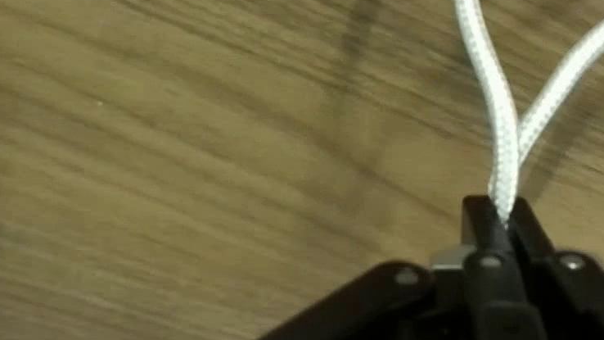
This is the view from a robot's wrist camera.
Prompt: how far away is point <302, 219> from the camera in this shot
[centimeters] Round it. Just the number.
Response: 22

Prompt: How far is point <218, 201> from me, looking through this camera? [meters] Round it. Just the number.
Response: 0.22

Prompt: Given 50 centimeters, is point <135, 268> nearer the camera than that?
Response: Yes.

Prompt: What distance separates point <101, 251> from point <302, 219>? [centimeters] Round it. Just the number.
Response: 7

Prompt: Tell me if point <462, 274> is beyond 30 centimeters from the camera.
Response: No.

